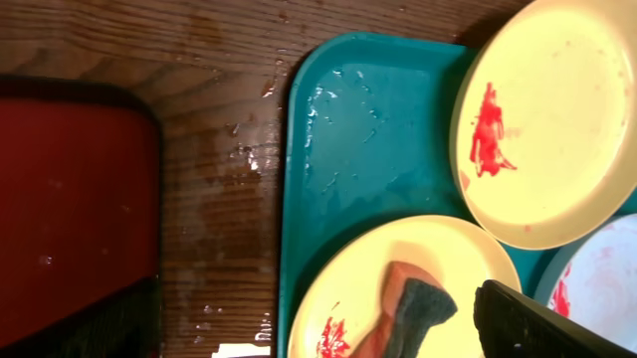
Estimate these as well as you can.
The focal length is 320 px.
- Could you estimate how far the spot at pixel [93, 57] is from the camera?
- 17.8 centimetres.
- Does the spot at pixel [456, 201] or the spot at pixel [143, 231] sit farther from the camera?
- The spot at pixel [456, 201].
- Tell me the distance between the spot at pixel [143, 231] and the spot at pixel [67, 297].
- 5.8 centimetres.
- the depth at the spot at pixel [57, 16]?
- 17.2 centimetres.
- Need depth of the spot at pixel [197, 48] from the camera.
- 19.1 centimetres.
- How far is the spot at pixel [293, 121] located from the spot at pixel [197, 48]?
- 7.2 centimetres.
- What distance separates the spot at pixel [67, 297] from the camera?
- 18.9 centimetres.
